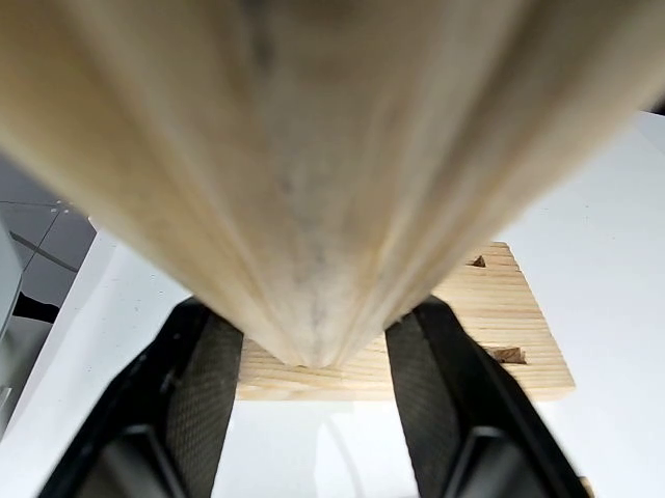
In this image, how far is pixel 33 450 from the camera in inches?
6.96

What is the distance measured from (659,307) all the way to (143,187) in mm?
431

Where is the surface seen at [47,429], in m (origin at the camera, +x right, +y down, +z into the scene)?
(-0.165, 0.096, 0.184)

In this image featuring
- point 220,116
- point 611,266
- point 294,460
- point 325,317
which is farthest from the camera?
point 611,266

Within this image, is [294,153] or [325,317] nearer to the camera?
[294,153]

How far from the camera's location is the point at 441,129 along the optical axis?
1.84 inches

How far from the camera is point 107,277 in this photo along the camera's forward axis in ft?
0.798

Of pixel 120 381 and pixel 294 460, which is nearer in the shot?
pixel 120 381

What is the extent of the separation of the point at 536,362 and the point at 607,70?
0.155 metres

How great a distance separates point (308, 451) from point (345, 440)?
2.4 cm

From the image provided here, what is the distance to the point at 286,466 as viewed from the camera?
18.9cm

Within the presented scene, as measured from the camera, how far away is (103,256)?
25.2 cm

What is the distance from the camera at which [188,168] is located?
0.050 metres

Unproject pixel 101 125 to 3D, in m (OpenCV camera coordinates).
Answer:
(-0.034, -0.021, 0.047)

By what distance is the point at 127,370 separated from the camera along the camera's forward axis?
62mm

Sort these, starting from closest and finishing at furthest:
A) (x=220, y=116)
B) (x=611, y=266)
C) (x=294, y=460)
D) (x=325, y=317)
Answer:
(x=220, y=116) < (x=325, y=317) < (x=294, y=460) < (x=611, y=266)

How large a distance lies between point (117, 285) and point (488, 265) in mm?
263

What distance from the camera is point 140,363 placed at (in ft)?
0.206

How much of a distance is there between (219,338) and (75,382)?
0.193 meters

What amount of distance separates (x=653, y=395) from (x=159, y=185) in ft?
1.196

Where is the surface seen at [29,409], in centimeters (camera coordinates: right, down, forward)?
(-18.0, 8.6, 18.8)

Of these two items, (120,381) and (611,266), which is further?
(611,266)

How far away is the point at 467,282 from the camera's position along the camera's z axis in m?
0.186
